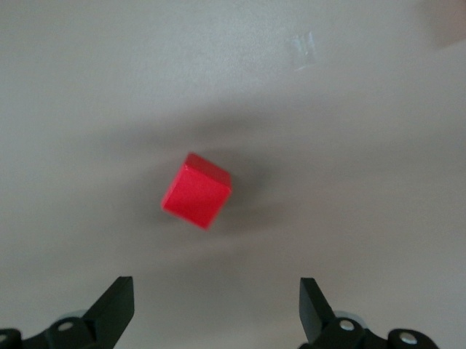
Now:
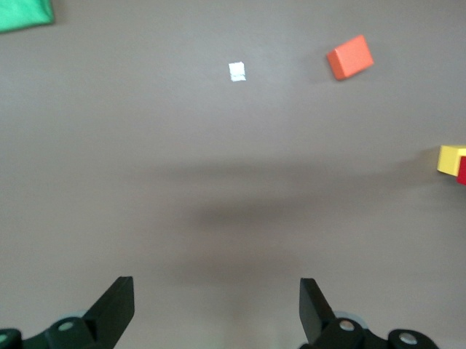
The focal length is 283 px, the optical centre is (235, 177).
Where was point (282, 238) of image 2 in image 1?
[396, 303]
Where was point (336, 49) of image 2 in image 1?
out of view
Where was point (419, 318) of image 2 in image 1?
out of view
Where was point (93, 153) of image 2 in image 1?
[73, 245]
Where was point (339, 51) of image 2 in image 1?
out of view
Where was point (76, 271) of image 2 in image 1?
out of view
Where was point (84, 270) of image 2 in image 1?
out of view
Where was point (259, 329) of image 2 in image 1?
out of view
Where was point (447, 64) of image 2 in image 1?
out of view
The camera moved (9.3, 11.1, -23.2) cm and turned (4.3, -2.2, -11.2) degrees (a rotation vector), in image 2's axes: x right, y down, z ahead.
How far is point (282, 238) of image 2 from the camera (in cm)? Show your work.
Match in image 1: (396, 303)
Lens distortion: small
Without the rotation = (396, 303) rotated by (-4.3, 2.2, 11.2) degrees = (386, 365)
Shift in y = 365 - 238 = 127 px
Pixels from centre = 365 - 177 = 188 px
Depth = (focal length × move down - pixels from centre × move ahead) / shift = (283 × 11.1 - 188 × (-23.2)) / 127 = (3141.3 - (-4361.6)) / 127 = 7502.9 / 127 = 59.1 cm
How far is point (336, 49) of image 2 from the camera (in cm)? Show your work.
Match in image 1: out of view, so can't triangulate
Estimated depth ≈ 45.7 cm
